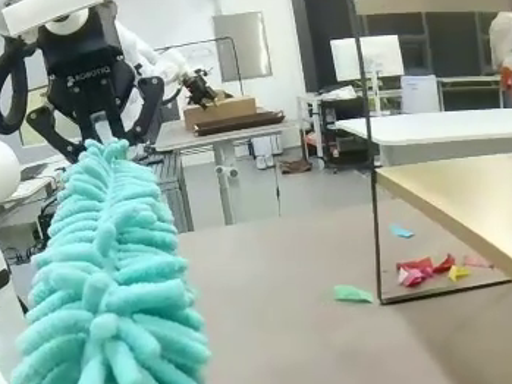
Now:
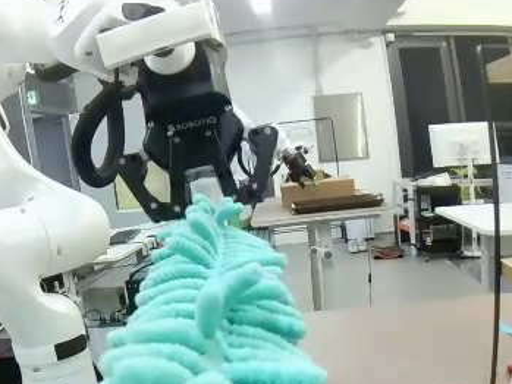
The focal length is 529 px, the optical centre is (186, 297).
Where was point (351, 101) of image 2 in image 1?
[251, 20]
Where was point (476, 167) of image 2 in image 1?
[381, 80]
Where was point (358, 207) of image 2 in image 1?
[260, 125]
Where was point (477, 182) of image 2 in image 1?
[383, 94]
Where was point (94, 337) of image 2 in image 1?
[14, 272]
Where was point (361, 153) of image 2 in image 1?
[264, 70]
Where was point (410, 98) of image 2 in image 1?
[311, 15]
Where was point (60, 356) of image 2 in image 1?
out of view
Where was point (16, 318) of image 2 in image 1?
out of view
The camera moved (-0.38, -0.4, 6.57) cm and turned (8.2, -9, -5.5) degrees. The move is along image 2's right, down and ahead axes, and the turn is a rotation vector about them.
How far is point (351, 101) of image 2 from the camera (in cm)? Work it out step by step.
Same point in image 1: (251, 20)
Lens distortion: too large to triangulate
Depth ≈ 619.8 cm
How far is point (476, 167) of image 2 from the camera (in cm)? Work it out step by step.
Same point in image 1: (381, 80)
Lens distortion: too large to triangulate
Depth ≈ 498.6 cm
